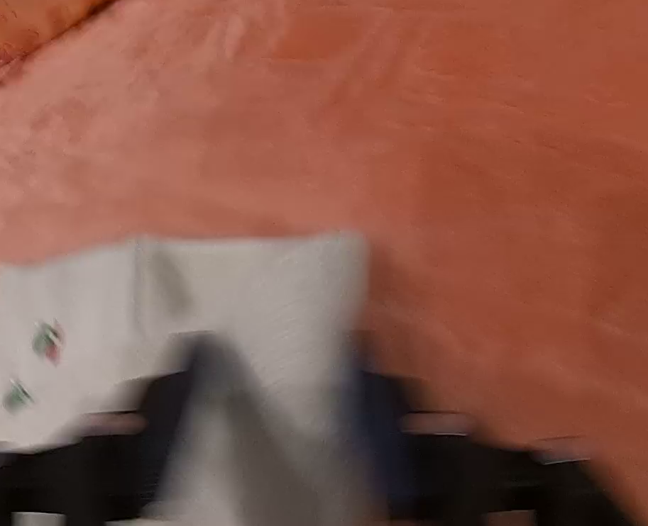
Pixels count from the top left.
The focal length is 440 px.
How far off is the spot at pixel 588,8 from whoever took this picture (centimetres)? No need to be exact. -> About 16 cm.
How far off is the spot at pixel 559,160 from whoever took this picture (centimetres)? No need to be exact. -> About 13 cm.
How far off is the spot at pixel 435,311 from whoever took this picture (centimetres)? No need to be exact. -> About 13 cm.
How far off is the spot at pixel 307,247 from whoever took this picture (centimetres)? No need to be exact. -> About 13 cm.
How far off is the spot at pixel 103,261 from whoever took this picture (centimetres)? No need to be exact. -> About 16 cm.
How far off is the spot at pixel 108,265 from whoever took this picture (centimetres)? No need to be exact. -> About 16 cm.
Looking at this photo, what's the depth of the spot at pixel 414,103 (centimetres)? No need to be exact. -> About 17 cm.
